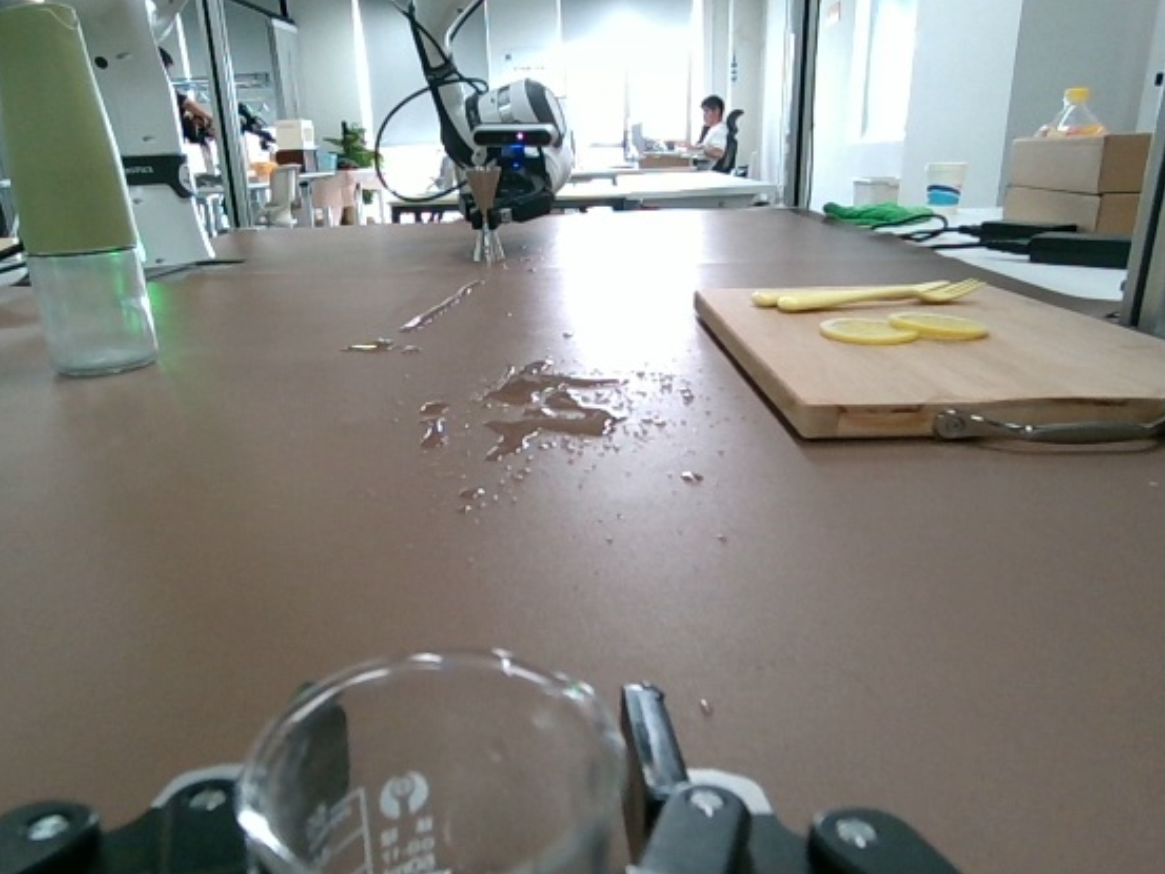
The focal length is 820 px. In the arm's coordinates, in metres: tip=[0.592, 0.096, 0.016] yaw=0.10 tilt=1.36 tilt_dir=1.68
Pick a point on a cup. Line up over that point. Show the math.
Cup: pixel (432, 788)
Going straight down, the gripper lands at: (484, 725)
Offset right in the image ≈ -0.010 m
Offset up in the image ≈ -0.011 m
Image right, in the arm's axes = (cos(yaw), sin(yaw)) = (cos(0.10), sin(0.10)) = (0.995, 0.100)
Image up, in the arm's axes = (-sin(yaw), cos(yaw)) = (-0.100, 0.995)
Move = offset right × image right + offset up × image up = -0.010 × (0.995, 0.100) + (-0.011) × (-0.100, 0.995) = (-0.009, -0.012) m
New position = tip + move = (0.592, 0.096) + (-0.009, -0.012) = (0.583, 0.084) m
Distance to move = √((-0.009)² + (-0.012)²) = 0.015 m
Lined up before moving (within 0.02 m)? 0.015 < 0.02, so yes
